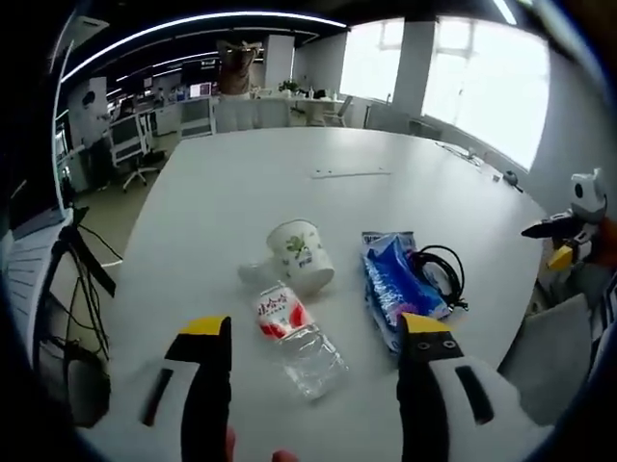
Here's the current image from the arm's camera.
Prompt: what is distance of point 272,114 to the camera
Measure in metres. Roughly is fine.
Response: Looks like 1.04 m.

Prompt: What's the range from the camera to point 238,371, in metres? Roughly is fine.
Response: About 0.17 m from the camera.

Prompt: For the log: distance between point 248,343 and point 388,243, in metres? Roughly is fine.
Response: The distance is about 0.23 m.

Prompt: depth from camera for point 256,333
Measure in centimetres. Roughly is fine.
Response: I'd estimate 21 cm.

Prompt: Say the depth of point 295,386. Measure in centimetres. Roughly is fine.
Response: It's about 17 cm away.

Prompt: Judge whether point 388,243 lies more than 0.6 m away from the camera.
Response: no

